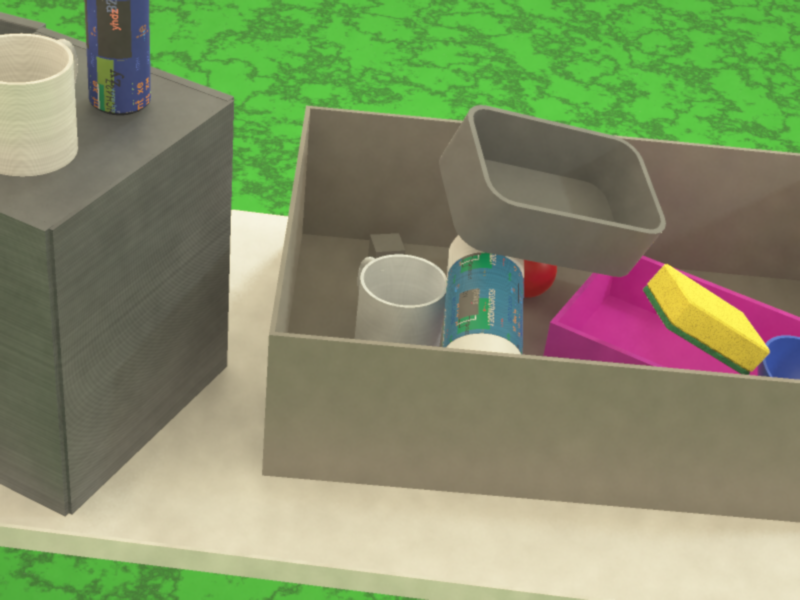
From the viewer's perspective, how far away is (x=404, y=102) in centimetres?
321.6

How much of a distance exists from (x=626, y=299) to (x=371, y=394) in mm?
437

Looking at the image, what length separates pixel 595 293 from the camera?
152.5cm

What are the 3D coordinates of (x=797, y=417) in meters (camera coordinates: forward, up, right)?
(1.251, -0.105, 0.355)

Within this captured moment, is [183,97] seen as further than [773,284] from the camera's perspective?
No

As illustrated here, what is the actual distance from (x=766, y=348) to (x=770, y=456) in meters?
0.11

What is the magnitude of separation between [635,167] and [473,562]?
0.46 meters

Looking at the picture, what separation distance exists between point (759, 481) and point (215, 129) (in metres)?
0.59

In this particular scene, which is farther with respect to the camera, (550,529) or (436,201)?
(436,201)

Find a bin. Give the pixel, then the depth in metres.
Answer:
[553, 182], 1.479 metres

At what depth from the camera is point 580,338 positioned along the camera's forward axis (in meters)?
1.42

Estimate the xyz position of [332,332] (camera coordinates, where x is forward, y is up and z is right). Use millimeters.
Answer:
(1487, -34, -72)

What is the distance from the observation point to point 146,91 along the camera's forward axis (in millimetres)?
1206

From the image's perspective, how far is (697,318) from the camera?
1.28 meters

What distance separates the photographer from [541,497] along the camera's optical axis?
1321 mm

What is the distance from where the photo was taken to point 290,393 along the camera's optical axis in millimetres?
1250

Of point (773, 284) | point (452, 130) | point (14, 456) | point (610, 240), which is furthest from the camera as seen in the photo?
point (773, 284)

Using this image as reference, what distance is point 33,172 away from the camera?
111.8 centimetres
